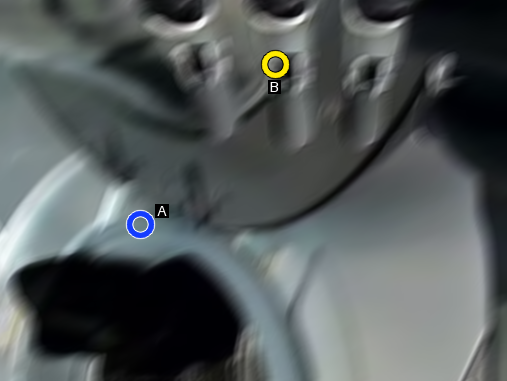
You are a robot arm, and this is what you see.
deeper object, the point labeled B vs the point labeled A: point labeled A
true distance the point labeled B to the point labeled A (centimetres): 32
